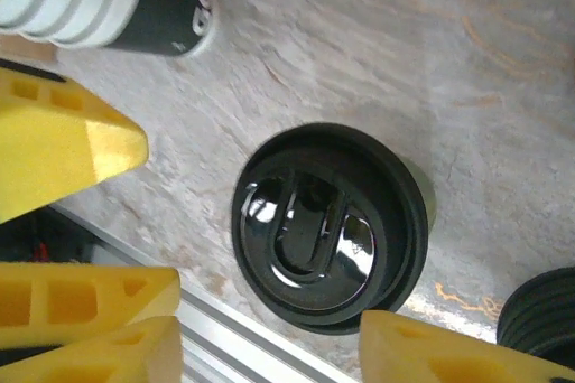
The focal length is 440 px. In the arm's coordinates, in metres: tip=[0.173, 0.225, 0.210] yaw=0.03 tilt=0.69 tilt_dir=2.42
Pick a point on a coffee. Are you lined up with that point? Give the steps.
Coffee: pixel (330, 226)
Going straight down, the gripper lands at: (379, 265)
Offset right in the picture: about -0.019 m
Offset up in the picture: about 0.014 m
Picture right, in the arm's axes = (cos(yaw), sin(yaw)) = (cos(0.03), sin(0.03)) = (1.000, 0.030)
Picture up, in the arm's axes = (-sin(yaw), cos(yaw)) = (-0.030, 1.000)
Move = offset right * picture right + offset up * picture up = -0.019 * (1.000, 0.030) + 0.014 * (-0.030, 1.000) = (-0.019, 0.013) m
New position = tip + move = (0.173, 0.225) + (-0.019, 0.013) = (0.154, 0.238) m
Distance to move = sqrt((-0.019)^2 + 0.013^2) = 0.023 m
Lined up (within 0.02 m)? 0.023 >= 0.02, so no
